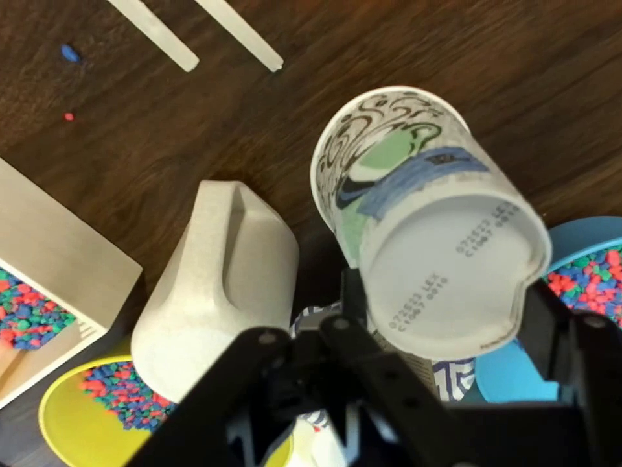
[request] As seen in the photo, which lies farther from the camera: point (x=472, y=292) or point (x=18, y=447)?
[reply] point (x=18, y=447)
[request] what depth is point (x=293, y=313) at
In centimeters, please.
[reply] about 36.6 centimetres
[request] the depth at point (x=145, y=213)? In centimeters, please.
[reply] about 32.7 centimetres
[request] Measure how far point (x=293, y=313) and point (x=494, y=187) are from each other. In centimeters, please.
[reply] about 24.8 centimetres
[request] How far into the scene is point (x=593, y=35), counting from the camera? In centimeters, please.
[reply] about 23.8 centimetres
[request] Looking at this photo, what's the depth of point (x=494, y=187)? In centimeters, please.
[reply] about 14.0 centimetres
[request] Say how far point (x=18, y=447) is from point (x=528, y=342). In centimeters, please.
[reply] about 53.7 centimetres
